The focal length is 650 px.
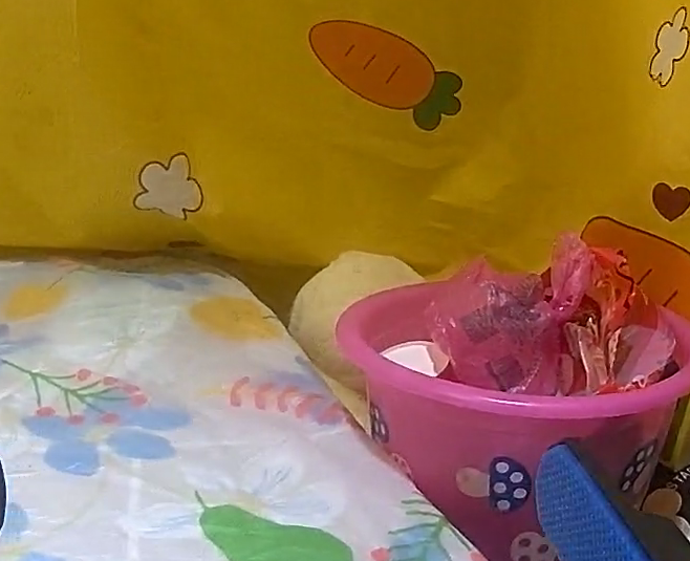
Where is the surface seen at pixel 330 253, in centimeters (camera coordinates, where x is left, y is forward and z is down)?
(1.5, 67.4, -2.8)

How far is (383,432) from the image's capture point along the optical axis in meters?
0.378

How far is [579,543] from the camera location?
0.313 ft

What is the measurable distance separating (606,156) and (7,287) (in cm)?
57.7

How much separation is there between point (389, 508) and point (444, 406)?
0.063 metres

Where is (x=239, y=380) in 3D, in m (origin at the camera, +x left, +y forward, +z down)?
(0.073, 0.447, 0.070)

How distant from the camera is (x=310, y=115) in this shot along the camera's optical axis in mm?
654

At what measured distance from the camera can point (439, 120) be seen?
2.231 ft

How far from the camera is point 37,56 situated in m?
0.474

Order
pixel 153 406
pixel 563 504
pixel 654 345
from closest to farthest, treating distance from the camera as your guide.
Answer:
1. pixel 563 504
2. pixel 654 345
3. pixel 153 406

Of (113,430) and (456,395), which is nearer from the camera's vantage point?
(456,395)

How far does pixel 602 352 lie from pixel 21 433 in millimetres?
362

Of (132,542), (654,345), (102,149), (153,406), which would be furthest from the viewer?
(102,149)

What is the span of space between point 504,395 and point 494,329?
5.6 centimetres

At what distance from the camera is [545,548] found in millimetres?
333

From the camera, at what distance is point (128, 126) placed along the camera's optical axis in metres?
0.521

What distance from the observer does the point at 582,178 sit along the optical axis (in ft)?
2.019

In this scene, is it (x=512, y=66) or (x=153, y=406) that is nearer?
(x=153, y=406)

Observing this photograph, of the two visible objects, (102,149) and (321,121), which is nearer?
(102,149)

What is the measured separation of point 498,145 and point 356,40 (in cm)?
19.2

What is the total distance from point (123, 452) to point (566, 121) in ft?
1.715

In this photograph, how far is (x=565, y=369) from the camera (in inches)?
14.48

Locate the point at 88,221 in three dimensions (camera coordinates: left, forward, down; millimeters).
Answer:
(238, 569, -55)
